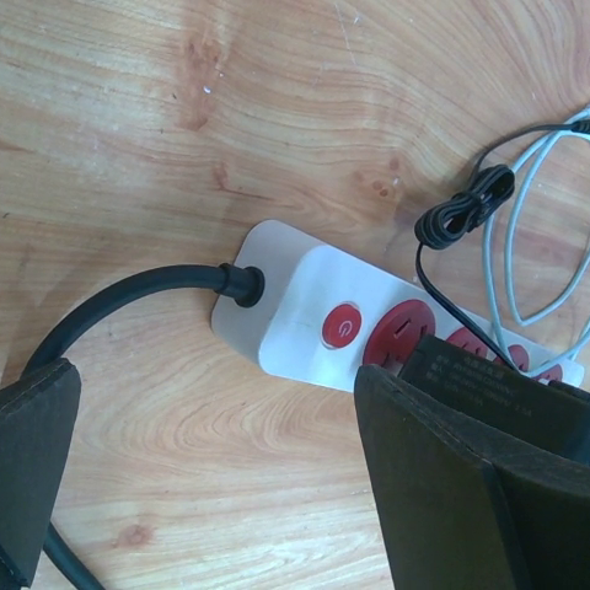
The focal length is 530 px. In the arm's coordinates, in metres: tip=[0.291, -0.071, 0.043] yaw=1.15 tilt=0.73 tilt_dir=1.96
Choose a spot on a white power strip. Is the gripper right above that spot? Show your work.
White power strip: pixel (338, 318)
Spot straight below the gripper: (162, 321)
Error right in the image ~ 0.049 m
Error up in the image ~ 0.002 m
Image right, in the arm's axes = (cos(yaw), sin(yaw)) = (cos(1.15), sin(1.15)) = (0.408, 0.913)
Image up, in the arm's axes = (-sin(yaw), cos(yaw)) = (-0.913, 0.408)
Move = error right * image right + error up * image up = 0.049 * (0.408, 0.913) + 0.002 * (-0.913, 0.408) = (0.018, 0.046) m
Goal = tip + move = (0.291, -0.071) + (0.018, 0.046) = (0.309, -0.025) m
Distance to move = sqrt(0.018**2 + 0.046**2) = 0.049 m
Lined up (within 0.02 m)? 0.049 >= 0.02, so no
